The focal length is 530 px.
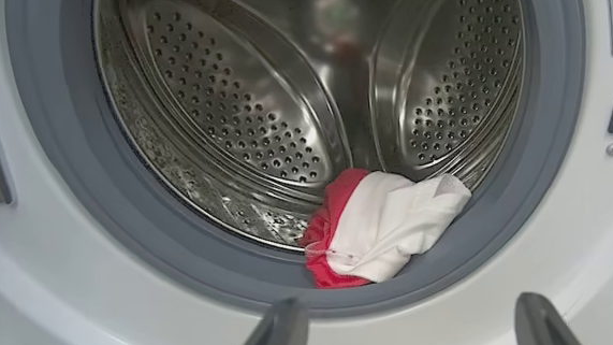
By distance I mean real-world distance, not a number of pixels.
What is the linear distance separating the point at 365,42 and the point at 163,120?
0.269 meters

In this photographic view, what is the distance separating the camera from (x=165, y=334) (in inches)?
15.61

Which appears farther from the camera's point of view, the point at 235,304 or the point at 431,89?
the point at 431,89

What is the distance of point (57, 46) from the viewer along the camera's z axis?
1.074 feet

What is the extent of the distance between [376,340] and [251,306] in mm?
94

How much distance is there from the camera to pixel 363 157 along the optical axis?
0.692m

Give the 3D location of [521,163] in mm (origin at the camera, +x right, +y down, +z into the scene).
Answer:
(137, -8, 322)

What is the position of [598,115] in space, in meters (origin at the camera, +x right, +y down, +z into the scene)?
(0.181, -0.039, 0.307)

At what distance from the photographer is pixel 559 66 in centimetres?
29.6

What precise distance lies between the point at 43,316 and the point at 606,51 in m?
0.398

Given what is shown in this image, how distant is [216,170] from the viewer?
72.6cm

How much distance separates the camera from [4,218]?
0.372 metres

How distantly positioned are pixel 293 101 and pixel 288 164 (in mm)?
83

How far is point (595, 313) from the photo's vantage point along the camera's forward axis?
13.33 inches

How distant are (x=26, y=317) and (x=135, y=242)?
8.9 centimetres

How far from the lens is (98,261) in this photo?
37.9 centimetres

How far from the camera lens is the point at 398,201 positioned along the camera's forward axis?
1.297 ft

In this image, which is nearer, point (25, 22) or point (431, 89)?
point (25, 22)

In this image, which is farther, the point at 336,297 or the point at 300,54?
the point at 300,54

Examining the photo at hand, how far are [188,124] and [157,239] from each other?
1.214 feet

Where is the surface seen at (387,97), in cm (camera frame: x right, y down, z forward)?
(10.2, -9.5, 67.4)
